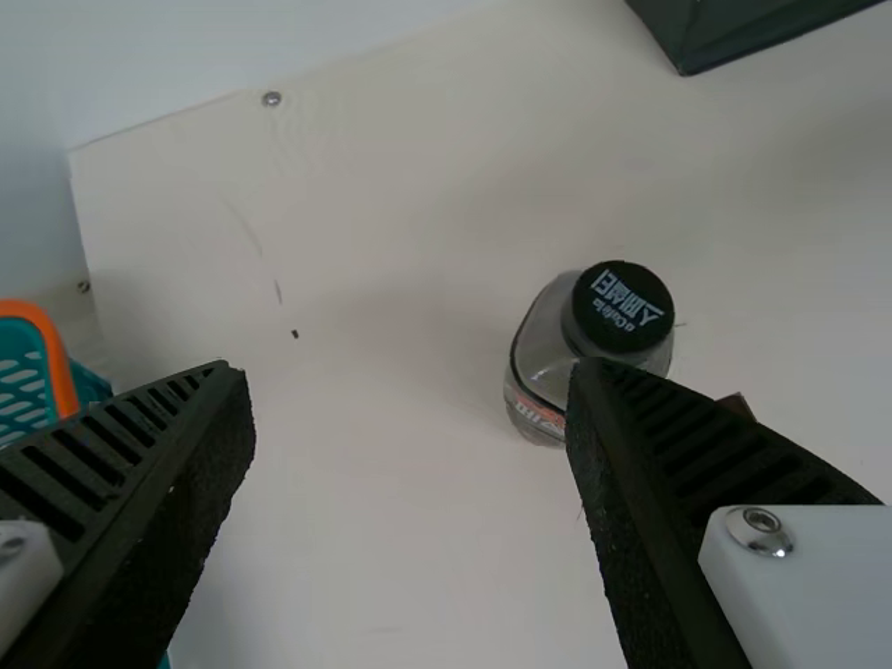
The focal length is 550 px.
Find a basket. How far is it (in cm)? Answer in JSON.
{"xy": [29, 365], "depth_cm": 39.4}
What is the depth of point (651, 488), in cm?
8.0
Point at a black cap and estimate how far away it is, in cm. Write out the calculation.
Location: (620, 310)
Opposite edges: (570, 307), (673, 307)
Span in pixels = 673 - 570 = 103 px
True span ≈ 3.8 cm
Depth = focal length · true span / span in pixels = 550 · 3.8 / 103 = 20.3 cm
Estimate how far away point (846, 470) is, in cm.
33.3
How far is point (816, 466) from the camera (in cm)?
8.2
